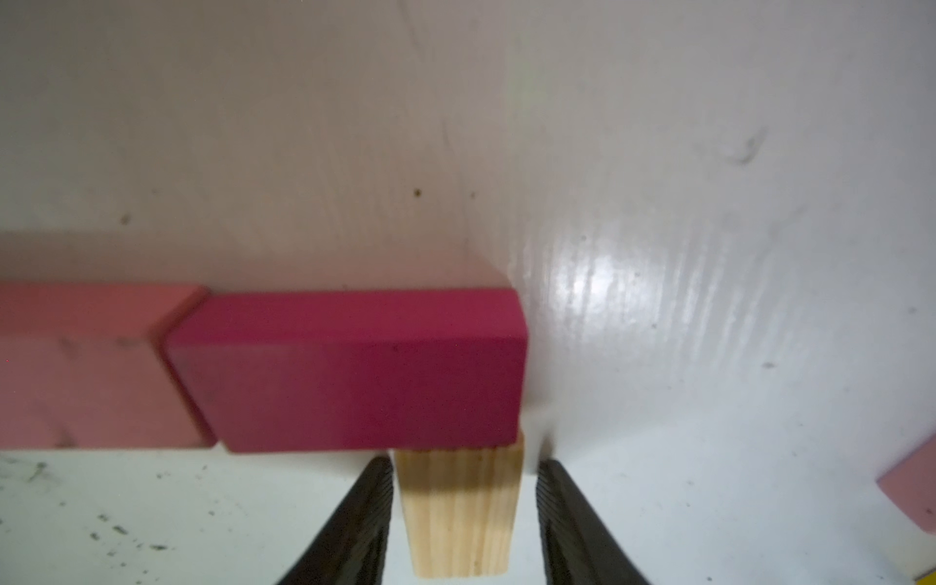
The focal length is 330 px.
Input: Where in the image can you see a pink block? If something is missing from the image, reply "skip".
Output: (86, 364)
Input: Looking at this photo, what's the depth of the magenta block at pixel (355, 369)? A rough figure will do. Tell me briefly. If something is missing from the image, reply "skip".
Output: That's 6 cm.
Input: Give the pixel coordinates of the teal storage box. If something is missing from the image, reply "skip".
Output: skip
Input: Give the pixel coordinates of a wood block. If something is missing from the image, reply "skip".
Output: (458, 511)
